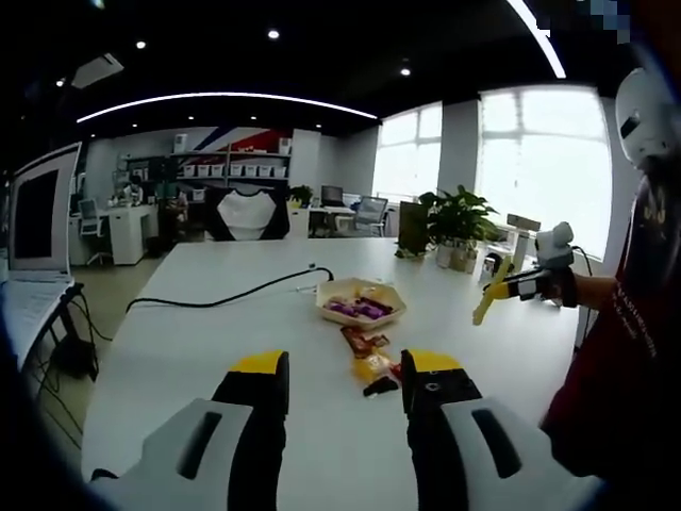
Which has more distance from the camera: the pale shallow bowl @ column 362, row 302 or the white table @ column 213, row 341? the pale shallow bowl
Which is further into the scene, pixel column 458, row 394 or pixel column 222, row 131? pixel column 222, row 131
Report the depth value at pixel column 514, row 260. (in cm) 92cm
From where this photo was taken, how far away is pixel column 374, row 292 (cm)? 55cm
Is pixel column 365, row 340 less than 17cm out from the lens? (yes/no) no
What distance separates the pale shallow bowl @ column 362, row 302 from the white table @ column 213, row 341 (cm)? 33cm
